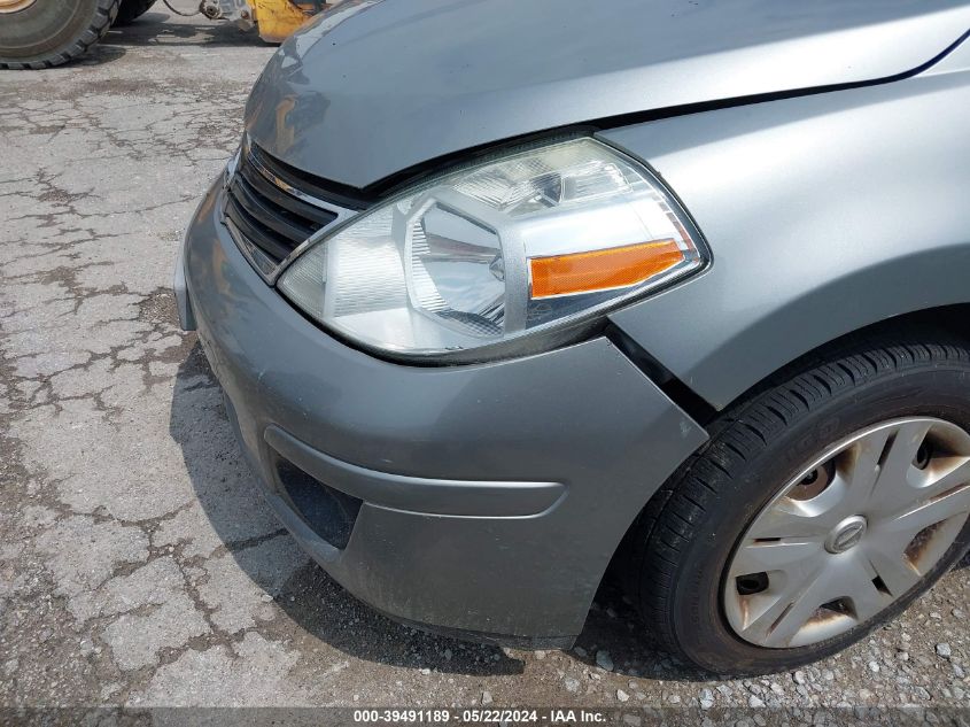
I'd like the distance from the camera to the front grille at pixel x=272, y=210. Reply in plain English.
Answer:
That's 1.90m.
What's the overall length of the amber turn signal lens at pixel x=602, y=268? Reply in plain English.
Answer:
It's about 0.21m long.
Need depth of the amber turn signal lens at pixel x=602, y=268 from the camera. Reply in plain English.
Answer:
About 1.55m.
